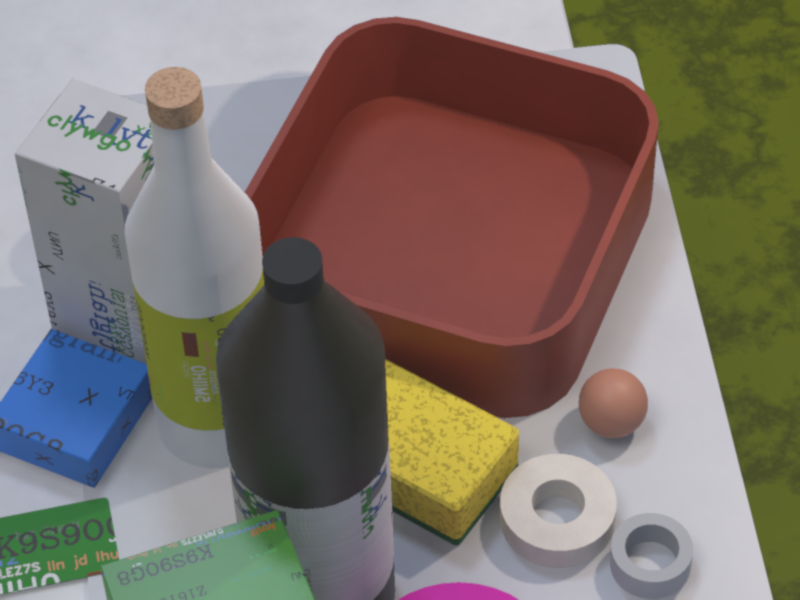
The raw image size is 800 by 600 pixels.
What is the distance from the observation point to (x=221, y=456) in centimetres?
153.3

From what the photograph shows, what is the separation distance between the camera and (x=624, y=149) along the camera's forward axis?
167.7 centimetres

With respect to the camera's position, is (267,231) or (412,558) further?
(267,231)

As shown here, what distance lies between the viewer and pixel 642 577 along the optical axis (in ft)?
4.806

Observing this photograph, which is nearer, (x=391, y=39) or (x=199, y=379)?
(x=199, y=379)

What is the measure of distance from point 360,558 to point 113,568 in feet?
0.497

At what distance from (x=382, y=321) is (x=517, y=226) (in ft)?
0.543

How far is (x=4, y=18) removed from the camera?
1.791 m

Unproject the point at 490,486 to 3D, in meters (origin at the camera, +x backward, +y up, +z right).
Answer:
(-1.504, -0.112, 0.054)

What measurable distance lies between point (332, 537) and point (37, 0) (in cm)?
60.1

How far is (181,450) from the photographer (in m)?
1.537

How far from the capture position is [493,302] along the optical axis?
1.614 meters

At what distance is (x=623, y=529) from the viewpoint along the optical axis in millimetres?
1486

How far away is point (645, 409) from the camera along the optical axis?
1.531 meters

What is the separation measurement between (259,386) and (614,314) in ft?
1.306

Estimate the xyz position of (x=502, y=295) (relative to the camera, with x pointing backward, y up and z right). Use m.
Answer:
(-1.618, 0.003, 0.066)

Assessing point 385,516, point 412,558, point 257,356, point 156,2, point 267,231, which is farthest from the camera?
point 156,2
